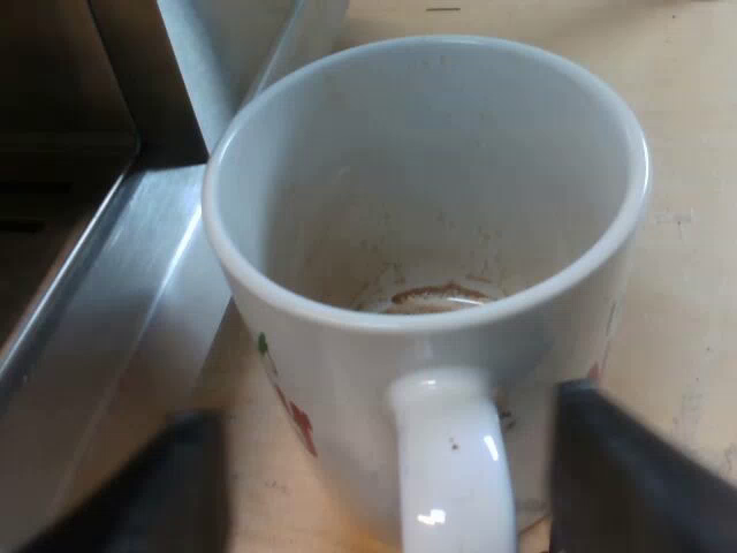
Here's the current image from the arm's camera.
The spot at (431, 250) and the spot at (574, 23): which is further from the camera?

spot at (574, 23)

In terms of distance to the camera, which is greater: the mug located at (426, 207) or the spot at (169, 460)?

mug located at (426, 207)

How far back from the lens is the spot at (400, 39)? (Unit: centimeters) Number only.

15.8

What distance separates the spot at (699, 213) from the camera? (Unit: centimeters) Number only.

24.5

